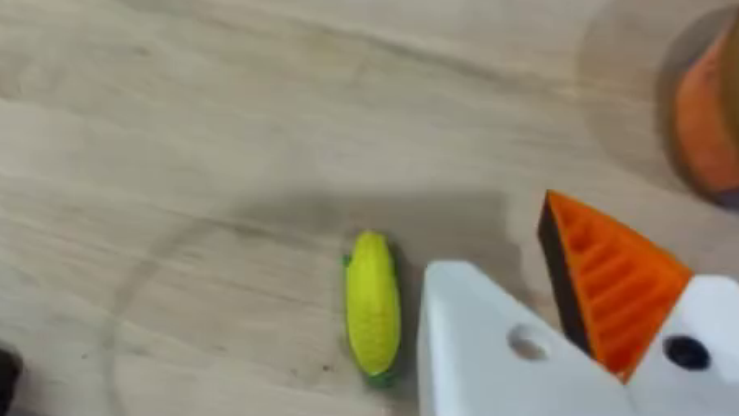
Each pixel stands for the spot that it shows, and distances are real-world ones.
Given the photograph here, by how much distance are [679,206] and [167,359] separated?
345mm

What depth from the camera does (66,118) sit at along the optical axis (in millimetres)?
395

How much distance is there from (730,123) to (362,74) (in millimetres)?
224

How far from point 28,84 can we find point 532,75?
1.094ft

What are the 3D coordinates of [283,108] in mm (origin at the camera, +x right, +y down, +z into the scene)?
(-57, -67, 401)

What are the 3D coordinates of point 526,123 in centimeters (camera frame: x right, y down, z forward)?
(10.6, -5.7, 39.8)

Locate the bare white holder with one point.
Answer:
(491, 356)

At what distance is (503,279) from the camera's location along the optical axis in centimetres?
38.1

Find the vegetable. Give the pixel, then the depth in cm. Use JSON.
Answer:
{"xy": [374, 304], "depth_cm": 34.6}

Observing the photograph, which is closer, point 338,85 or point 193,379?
point 193,379

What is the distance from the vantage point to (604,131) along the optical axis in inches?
15.68

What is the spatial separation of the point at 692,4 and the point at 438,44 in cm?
18.6

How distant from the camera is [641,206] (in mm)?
390

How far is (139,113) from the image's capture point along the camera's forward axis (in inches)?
15.70

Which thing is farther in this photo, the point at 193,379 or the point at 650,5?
the point at 650,5

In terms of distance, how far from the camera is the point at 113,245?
0.381 meters

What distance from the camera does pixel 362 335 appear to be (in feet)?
1.134

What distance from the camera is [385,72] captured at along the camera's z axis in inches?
15.93
